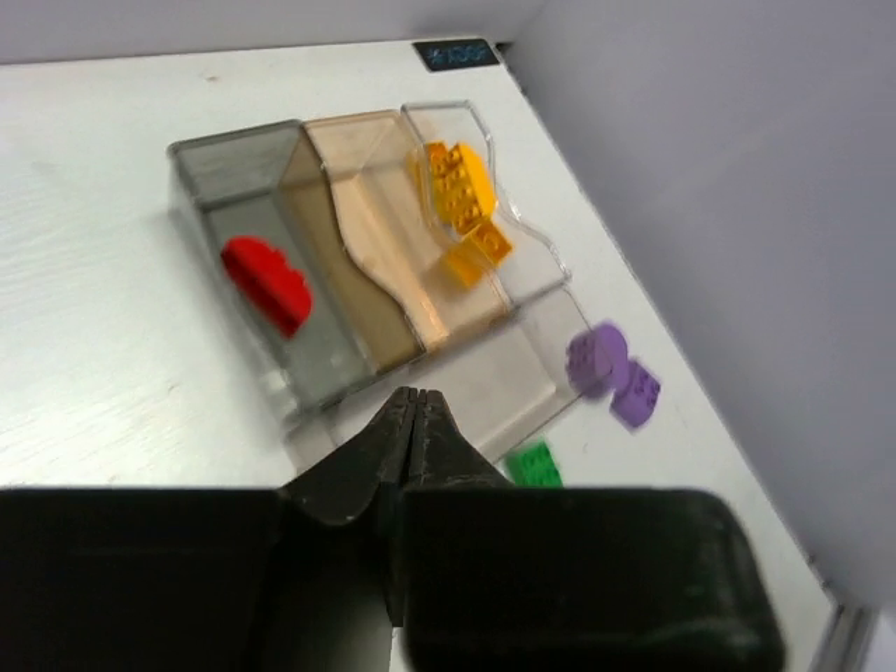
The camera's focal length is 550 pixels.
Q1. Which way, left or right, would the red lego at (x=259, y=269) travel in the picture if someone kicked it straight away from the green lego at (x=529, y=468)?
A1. left

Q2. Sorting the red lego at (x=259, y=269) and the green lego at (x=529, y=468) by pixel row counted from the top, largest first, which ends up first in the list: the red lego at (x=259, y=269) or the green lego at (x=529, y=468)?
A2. the green lego

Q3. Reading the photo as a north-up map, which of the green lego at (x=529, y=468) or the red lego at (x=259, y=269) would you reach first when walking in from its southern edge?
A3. the green lego

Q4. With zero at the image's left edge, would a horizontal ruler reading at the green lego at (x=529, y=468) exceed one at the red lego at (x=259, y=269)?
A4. yes

